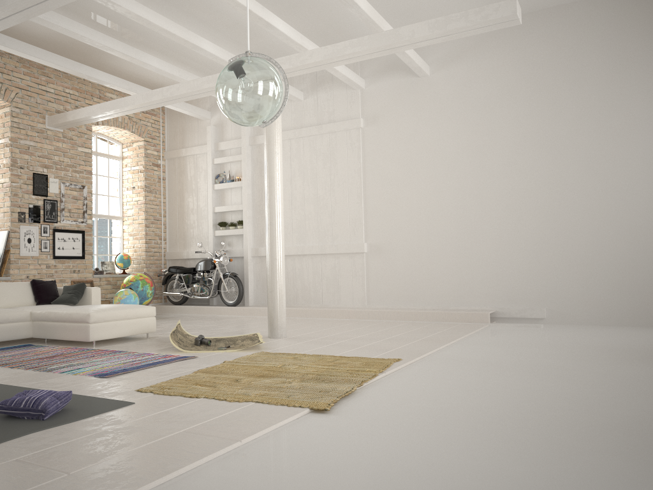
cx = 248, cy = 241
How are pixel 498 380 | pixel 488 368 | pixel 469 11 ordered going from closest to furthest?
pixel 498 380 → pixel 488 368 → pixel 469 11

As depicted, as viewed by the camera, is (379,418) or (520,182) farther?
(520,182)

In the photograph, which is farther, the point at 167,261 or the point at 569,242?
the point at 167,261

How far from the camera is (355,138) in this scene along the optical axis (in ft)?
33.7

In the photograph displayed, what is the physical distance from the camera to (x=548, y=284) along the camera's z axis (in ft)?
28.0

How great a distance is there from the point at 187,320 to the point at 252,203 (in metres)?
2.79

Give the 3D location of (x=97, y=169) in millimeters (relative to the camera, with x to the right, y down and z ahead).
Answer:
(-3158, -1521, 11900)

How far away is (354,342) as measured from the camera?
6696 millimetres

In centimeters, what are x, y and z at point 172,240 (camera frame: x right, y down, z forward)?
(-167, -3, 1256)

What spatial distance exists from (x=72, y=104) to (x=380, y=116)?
564cm

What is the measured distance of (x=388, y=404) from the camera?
370 centimetres

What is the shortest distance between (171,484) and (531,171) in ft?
26.7

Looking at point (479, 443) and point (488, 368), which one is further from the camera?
point (488, 368)

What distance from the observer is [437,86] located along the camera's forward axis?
9537 millimetres

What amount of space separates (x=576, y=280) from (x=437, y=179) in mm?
2573

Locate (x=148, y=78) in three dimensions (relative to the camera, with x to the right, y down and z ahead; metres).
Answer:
(-2.00, -3.29, 11.47)

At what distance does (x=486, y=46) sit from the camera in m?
9.13

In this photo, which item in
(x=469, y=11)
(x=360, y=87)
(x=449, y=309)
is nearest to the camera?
(x=469, y=11)

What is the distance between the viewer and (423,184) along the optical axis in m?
9.61

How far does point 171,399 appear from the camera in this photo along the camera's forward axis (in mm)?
3876

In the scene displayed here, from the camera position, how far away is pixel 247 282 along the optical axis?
1125 cm

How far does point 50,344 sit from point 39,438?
14.2 feet

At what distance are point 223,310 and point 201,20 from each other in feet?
17.3
